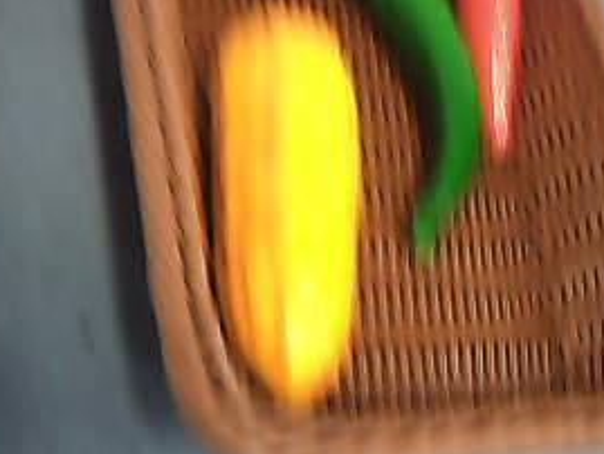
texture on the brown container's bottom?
woven, wicker-like
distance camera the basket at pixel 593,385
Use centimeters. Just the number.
34.9
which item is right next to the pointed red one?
the curved green one
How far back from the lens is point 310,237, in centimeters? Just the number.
30.8
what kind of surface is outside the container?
It's a plain grey surface.
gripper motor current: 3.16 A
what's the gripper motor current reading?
3.16 A
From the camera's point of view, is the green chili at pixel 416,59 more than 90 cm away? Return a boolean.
false
